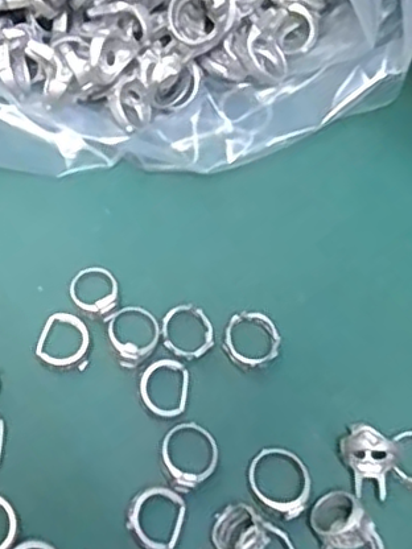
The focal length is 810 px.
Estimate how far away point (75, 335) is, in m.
0.35
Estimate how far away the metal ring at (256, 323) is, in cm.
35.3
